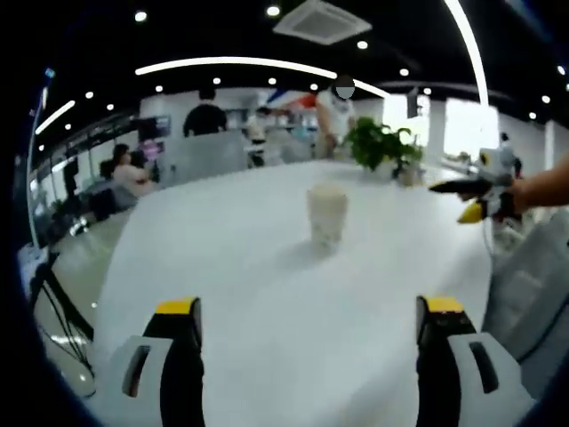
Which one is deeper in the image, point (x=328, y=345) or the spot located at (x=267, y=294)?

the spot located at (x=267, y=294)

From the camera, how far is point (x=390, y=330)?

18.7 centimetres

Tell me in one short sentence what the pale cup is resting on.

The pale cup is on the white table.

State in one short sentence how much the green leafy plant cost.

I can't tell what the plant cost from the photo.

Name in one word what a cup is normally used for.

Drinking

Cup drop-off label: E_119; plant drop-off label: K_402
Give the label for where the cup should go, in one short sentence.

The cup should go to E_119.

